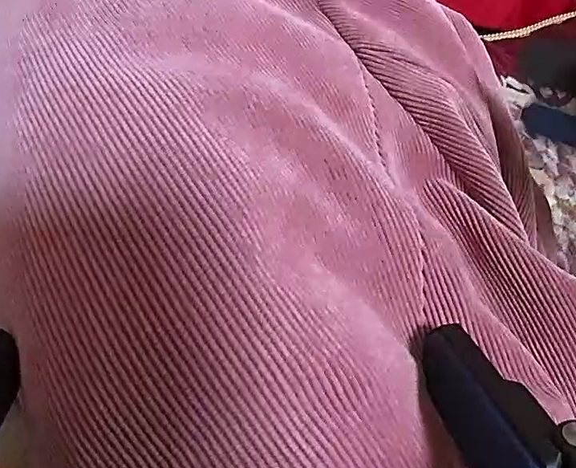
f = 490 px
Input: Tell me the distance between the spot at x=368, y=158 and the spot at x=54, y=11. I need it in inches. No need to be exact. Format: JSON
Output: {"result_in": 4}
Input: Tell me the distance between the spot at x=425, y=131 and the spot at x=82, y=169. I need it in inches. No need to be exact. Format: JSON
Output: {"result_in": 4}
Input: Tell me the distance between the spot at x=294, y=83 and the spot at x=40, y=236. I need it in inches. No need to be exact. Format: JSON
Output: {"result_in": 3}
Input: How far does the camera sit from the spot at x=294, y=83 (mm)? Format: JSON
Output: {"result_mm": 123}
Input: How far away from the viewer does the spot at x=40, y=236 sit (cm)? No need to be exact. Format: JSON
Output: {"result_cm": 9}
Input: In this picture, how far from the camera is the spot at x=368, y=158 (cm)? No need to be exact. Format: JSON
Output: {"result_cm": 12}
